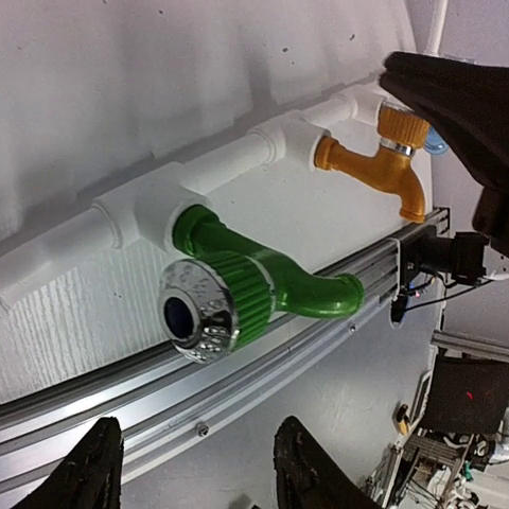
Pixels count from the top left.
Measured against the claw, the green faucet seen at (275, 287) lies right.
Looking through the wrist camera, the vertical separation between the gripper's forward line and the green faucet seen at (275, 287) is 15 mm up.
In the gripper's forward direction, the gap from the tips to the green faucet seen at (275, 287) measures 54 mm.
